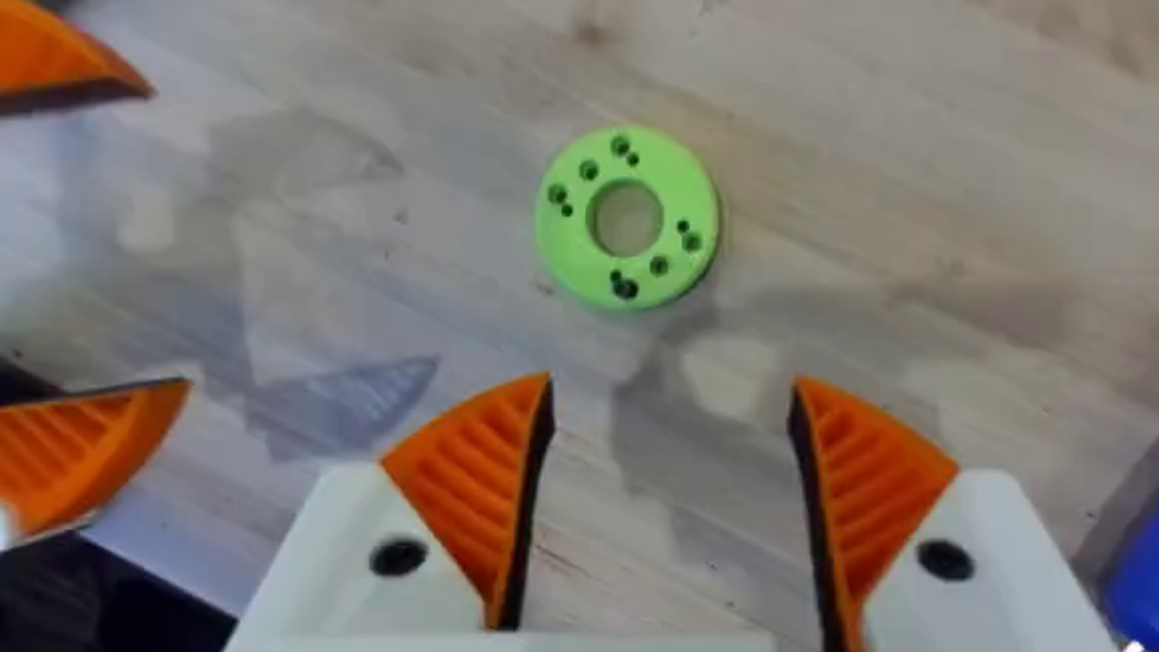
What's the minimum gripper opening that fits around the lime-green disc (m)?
0.089 m, roughly.
